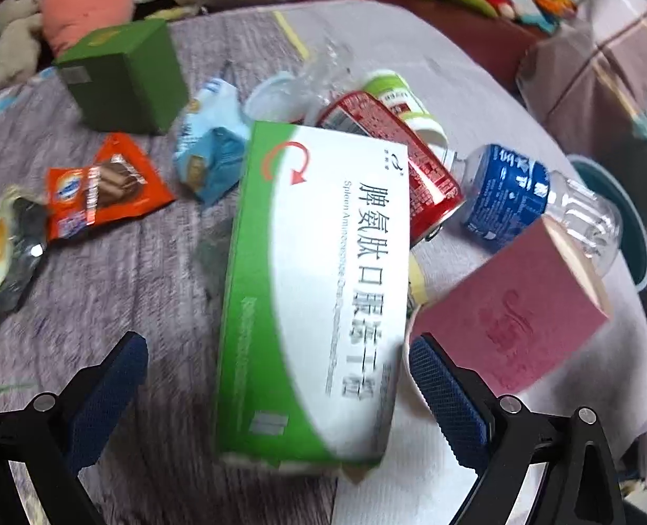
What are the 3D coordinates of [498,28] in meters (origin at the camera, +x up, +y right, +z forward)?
(0.625, 0.514, 0.619)

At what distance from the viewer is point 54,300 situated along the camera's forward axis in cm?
16.5

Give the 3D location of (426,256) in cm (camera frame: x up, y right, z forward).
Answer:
(0.4, 6.8, 20.5)

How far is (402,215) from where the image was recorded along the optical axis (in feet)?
0.444

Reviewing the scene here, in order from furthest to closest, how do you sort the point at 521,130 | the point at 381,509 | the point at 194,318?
the point at 521,130
the point at 194,318
the point at 381,509

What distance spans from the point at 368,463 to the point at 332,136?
0.143 m

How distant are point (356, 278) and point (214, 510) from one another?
13.5 centimetres

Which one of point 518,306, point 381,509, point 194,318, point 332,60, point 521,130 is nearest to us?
point 518,306

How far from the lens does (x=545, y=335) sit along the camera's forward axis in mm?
98

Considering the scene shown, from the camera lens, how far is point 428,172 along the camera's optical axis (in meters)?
0.162

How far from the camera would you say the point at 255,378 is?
0.387ft

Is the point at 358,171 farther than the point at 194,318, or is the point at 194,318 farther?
the point at 194,318

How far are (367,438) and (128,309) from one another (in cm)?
15.3

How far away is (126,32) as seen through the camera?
17.7 centimetres

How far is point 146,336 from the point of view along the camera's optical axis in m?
0.164

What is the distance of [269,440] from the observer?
4.52 inches

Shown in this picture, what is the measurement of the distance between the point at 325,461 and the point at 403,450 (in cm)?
5.2

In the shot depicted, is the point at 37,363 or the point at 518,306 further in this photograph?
the point at 37,363

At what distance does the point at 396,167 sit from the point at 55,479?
0.516 feet

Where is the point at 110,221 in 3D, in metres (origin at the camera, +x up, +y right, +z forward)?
(0.027, -0.143, 0.183)

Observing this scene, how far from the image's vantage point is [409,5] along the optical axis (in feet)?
2.154

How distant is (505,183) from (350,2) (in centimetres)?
47.2
